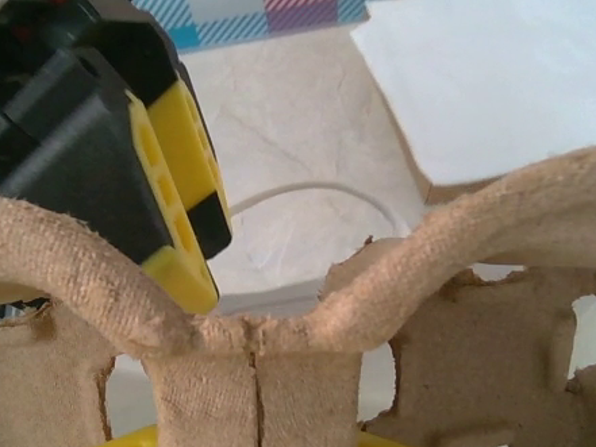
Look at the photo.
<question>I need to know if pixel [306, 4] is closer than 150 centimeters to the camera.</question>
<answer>yes</answer>
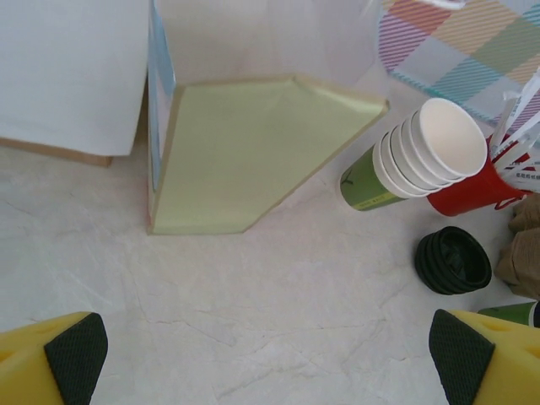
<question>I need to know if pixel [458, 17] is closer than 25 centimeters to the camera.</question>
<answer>no</answer>
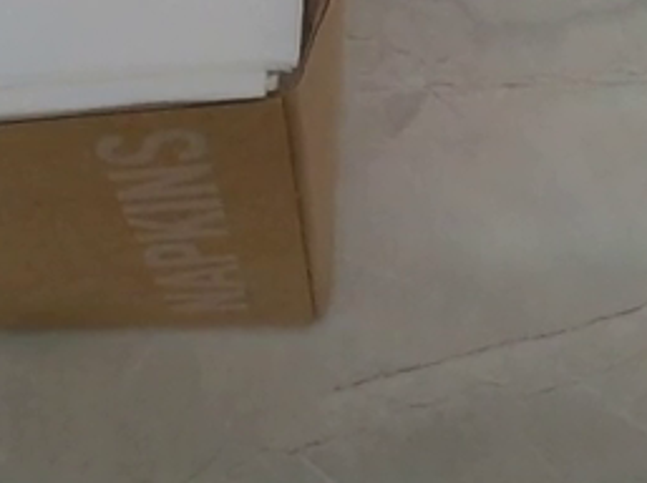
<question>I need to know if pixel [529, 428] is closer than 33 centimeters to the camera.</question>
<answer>yes</answer>
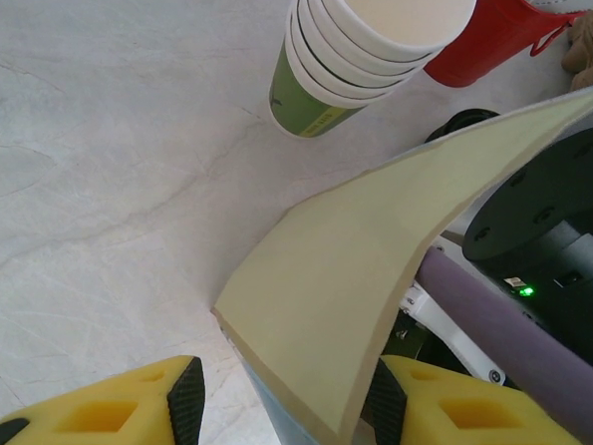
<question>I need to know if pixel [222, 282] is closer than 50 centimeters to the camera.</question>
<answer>yes</answer>
